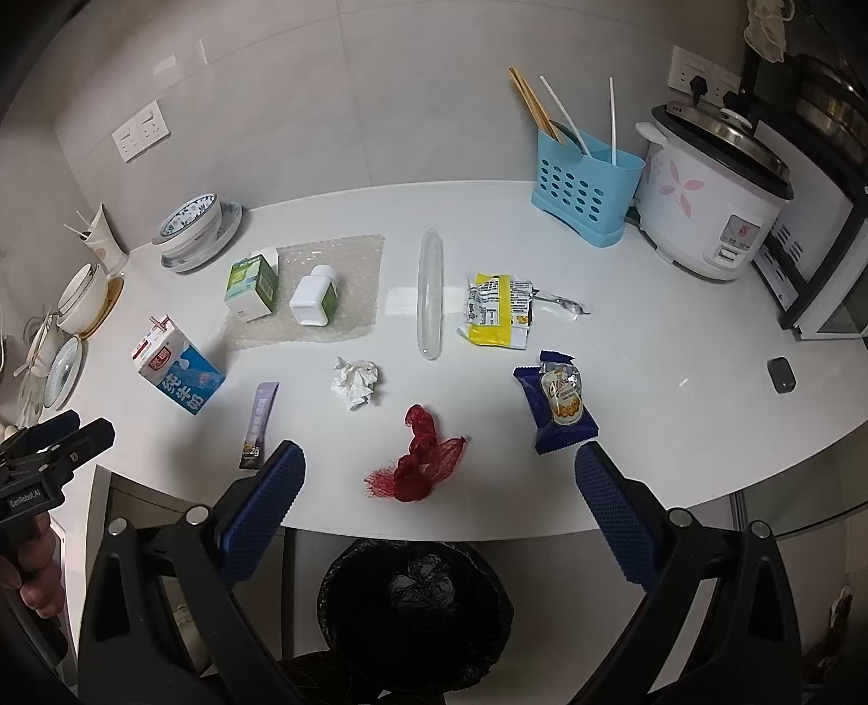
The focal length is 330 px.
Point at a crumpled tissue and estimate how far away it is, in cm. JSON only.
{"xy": [356, 381], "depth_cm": 31.4}
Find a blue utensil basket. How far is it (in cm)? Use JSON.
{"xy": [586, 187], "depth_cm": 38.3}
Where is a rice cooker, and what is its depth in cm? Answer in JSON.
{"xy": [711, 206], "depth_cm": 29.0}
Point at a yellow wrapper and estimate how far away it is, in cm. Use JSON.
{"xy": [497, 316], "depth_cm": 35.3}
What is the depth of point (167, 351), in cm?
25.8
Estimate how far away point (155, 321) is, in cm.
26.0
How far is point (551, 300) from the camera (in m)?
0.376
